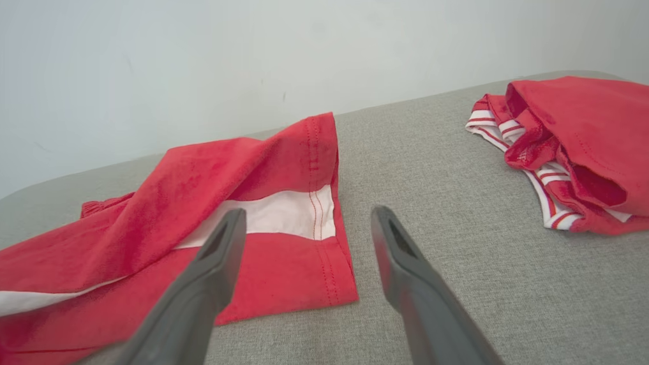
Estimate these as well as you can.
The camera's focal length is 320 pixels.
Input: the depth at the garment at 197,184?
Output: I'd say 23 cm.
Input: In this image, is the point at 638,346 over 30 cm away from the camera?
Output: no
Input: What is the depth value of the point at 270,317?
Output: 20 cm, roughly.
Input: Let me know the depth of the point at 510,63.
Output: Approximately 59 cm.
